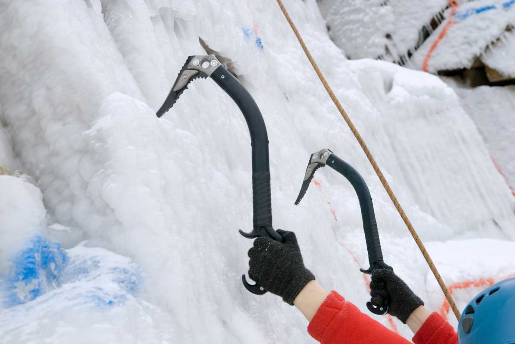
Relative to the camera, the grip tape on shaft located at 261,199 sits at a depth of 136 cm.
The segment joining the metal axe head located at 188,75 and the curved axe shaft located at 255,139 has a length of 19 cm.
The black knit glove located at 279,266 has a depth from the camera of 128 cm.
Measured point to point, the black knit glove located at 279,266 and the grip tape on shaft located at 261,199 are 15 cm apart.
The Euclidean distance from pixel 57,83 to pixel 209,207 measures 41 cm.
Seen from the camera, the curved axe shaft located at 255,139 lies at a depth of 139 cm.
